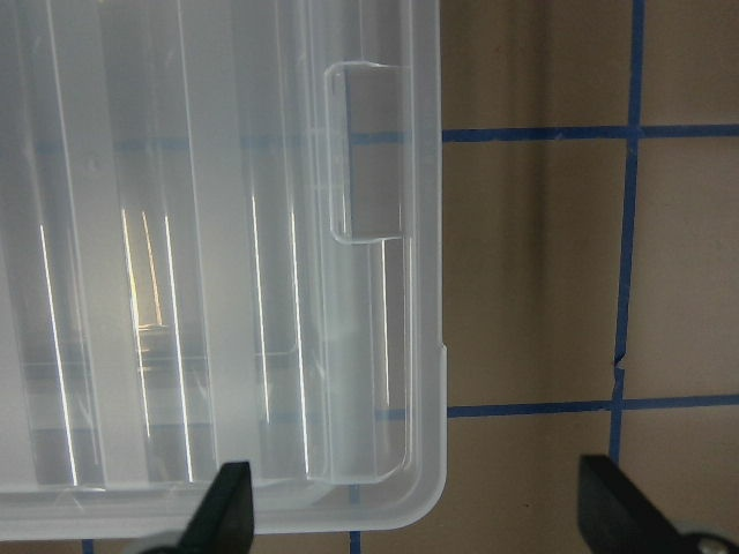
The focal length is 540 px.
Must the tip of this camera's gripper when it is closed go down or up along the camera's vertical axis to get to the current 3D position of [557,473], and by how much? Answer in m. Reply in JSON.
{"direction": "down", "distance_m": 0.124}

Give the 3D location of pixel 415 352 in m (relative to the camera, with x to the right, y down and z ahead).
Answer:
(0.023, 0.040, 0.282)

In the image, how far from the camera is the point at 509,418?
0.48m

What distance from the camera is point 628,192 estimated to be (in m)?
0.45

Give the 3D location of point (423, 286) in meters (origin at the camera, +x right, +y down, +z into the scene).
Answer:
(0.026, 0.005, 0.274)

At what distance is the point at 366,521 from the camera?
0.30 meters

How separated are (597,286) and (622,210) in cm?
6.8

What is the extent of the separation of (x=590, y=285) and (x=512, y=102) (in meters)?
0.17

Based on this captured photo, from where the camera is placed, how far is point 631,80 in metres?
0.43

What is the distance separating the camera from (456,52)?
0.42 m

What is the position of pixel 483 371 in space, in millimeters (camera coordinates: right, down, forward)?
(98, 83, 474)

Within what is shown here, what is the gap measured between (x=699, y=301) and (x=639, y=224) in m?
0.09

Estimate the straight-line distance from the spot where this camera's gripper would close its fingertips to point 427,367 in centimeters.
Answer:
12.5

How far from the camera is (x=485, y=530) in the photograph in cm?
50.2

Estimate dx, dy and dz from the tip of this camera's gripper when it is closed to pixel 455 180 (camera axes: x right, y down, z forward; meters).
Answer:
(0.057, -0.137, 0.283)

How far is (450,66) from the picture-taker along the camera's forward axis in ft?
1.40

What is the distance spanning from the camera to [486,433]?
0.48 metres

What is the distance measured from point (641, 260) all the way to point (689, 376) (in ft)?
0.39

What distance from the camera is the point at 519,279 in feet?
1.51

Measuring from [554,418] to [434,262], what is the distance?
0.28 m

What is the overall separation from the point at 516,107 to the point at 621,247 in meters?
0.15

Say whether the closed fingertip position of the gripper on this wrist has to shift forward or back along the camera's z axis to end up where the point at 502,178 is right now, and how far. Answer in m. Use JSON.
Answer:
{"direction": "forward", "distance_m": 0.284}
